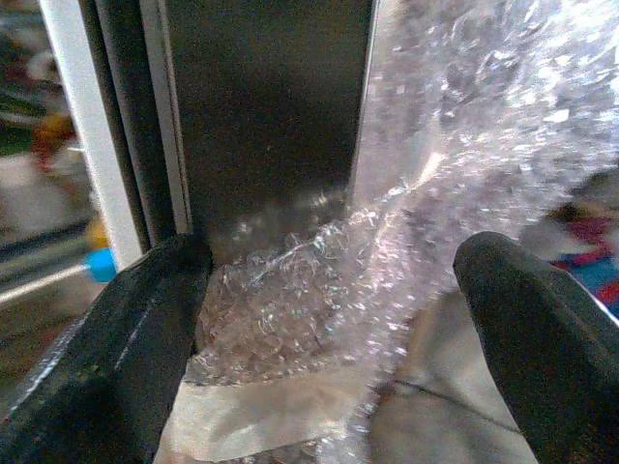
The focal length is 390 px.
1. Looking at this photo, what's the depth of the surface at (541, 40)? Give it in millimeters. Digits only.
115
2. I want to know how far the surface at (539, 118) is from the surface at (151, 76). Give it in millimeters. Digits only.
116
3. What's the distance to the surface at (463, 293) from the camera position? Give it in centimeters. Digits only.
9.2
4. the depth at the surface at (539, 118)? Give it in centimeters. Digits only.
12.4
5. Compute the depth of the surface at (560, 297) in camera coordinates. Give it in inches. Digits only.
2.5
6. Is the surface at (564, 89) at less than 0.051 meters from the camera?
no
